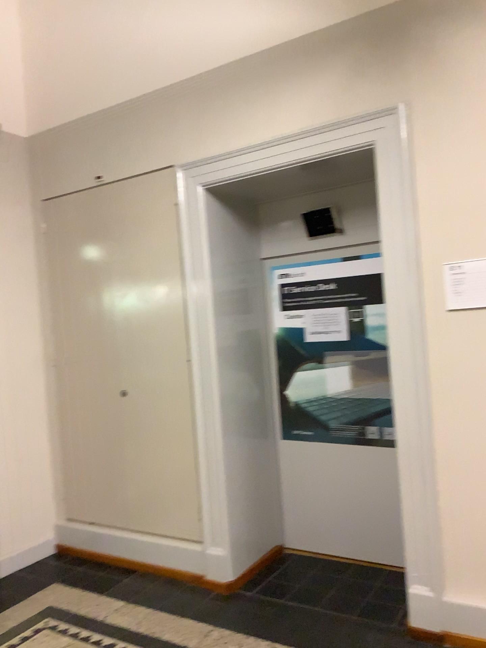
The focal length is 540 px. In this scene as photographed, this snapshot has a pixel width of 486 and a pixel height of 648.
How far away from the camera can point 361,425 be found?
3367mm

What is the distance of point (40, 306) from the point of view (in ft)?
12.8

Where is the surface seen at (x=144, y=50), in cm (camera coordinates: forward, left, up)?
(339, 61, 168)

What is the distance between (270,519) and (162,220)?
2.03 m

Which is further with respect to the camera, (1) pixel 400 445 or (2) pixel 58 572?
(2) pixel 58 572

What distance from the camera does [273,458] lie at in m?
3.52

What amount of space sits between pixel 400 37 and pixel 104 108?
1974 millimetres

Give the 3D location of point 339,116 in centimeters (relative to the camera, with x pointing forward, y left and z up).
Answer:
(270, -49, 101)

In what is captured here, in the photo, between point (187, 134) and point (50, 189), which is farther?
point (50, 189)

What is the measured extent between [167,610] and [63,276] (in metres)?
2.27

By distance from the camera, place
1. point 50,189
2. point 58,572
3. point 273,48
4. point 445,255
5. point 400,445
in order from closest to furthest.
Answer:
point 445,255, point 400,445, point 273,48, point 58,572, point 50,189

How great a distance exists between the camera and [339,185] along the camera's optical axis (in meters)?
3.29

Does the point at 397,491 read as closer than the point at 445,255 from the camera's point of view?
No

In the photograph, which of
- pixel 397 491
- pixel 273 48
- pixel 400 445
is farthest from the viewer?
pixel 397 491

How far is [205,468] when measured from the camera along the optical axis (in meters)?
3.20

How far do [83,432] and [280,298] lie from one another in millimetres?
1684

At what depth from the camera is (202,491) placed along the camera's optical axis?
324cm

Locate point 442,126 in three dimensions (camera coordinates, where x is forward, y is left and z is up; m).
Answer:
(2.46, -0.92, 0.87)

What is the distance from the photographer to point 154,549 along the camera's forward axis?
3424 mm

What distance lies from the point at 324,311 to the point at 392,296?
95 centimetres

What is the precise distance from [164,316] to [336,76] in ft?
5.52

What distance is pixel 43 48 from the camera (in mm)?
3861

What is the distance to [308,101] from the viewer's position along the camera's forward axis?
2801 millimetres
